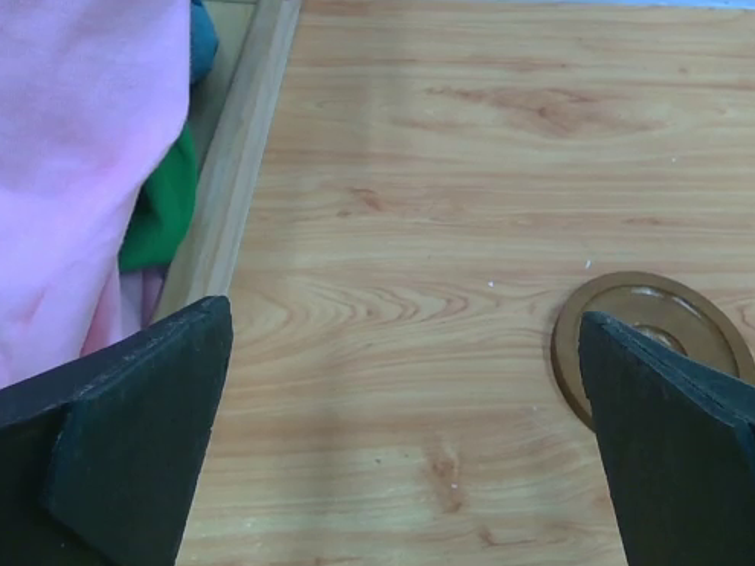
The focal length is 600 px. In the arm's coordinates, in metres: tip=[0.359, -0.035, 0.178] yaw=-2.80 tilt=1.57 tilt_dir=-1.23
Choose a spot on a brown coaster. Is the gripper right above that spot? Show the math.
Brown coaster: pixel (648, 302)
Going straight down, the gripper lands at: (386, 510)
Offset right in the image ~ 0.149 m
Offset up in the image ~ 0.117 m
Image right, in the arm's axes = (cos(yaw), sin(yaw)) = (cos(-2.80), sin(-2.80)) = (-0.942, -0.335)
Image up, in the arm's axes = (-sin(yaw), cos(yaw)) = (0.335, -0.942)
Move = offset right * image right + offset up * image up = 0.149 * (-0.942, -0.335) + 0.117 * (0.335, -0.942) = (-0.101, -0.160) m
Goal = tip + move = (0.359, -0.035) + (-0.101, -0.160) = (0.258, -0.195) m
Distance to move = sqrt((-0.101)**2 + (-0.160)**2) = 0.189 m
Lined up (within 0.02 m)? 0.189 >= 0.02, so no
